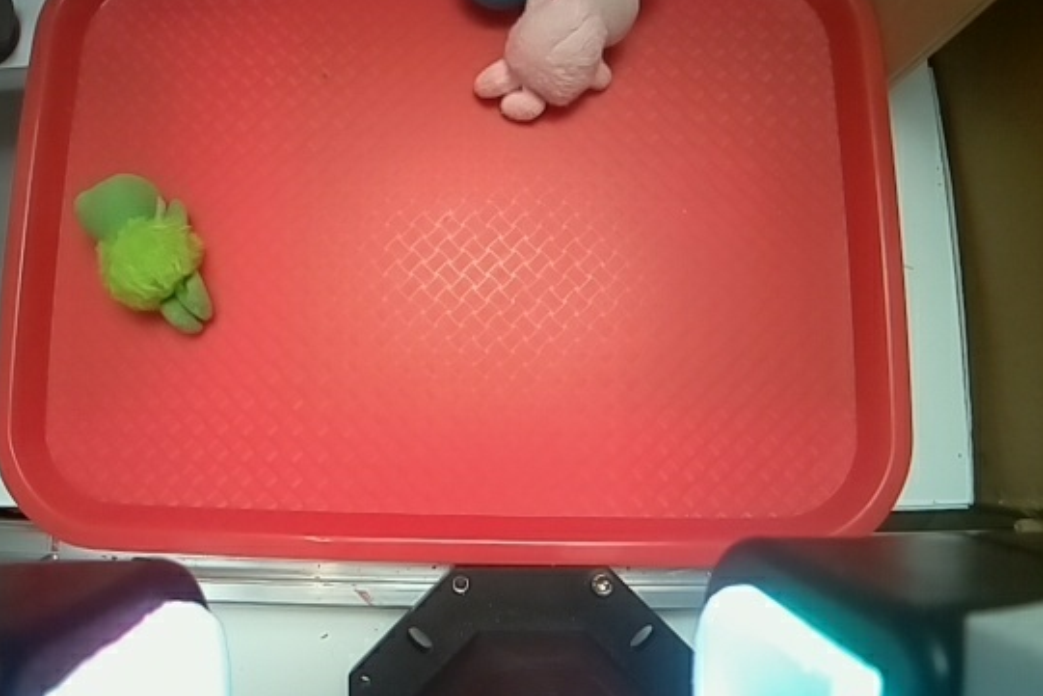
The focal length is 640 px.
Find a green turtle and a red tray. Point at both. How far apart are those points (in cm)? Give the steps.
Green turtle: pixel (147, 253), depth ≈ 28.5 cm
Red tray: pixel (436, 486), depth ≈ 29.7 cm
Gap in the image plane ≈ 16.9 cm
Depth gap = 29.7 − 28.5 = 1.2 cm
Distance = √(gap in the image plane² + depth gap²) = √(16.9² + 1.2²) = 16.9 cm
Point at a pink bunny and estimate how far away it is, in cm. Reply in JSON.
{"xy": [563, 39], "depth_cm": 28.5}
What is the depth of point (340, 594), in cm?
30.0
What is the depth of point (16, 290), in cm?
30.0
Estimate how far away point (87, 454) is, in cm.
30.4
